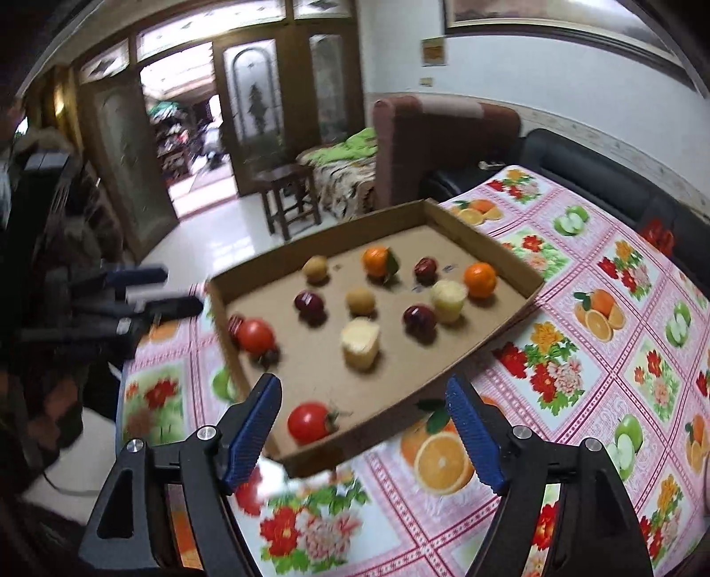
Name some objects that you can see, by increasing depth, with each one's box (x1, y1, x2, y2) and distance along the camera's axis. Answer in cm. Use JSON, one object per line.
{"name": "red tomato", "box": [287, 402, 334, 445], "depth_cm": 16.6}
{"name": "pale yellow fruit piece", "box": [341, 318, 381, 371], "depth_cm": 21.3}
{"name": "red tomato", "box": [237, 319, 276, 356], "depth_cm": 21.7}
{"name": "small brown round fruit", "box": [402, 304, 437, 342], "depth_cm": 23.1}
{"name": "pale yellow fruit piece", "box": [430, 280, 468, 324], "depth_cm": 23.3}
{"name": "small brown round fruit", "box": [294, 290, 325, 324], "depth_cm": 25.0}
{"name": "small brown round fruit", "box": [346, 287, 376, 316], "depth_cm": 25.0}
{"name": "small brown round fruit", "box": [414, 257, 438, 286], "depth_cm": 28.0}
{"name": "small brown round fruit", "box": [302, 256, 328, 284], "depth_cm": 28.5}
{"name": "shallow cardboard box", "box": [208, 201, 544, 476], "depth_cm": 29.6}
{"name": "brown wooden stool", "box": [253, 164, 322, 241], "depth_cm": 173.0}
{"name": "green cloth", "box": [304, 128, 377, 166], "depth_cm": 203.6}

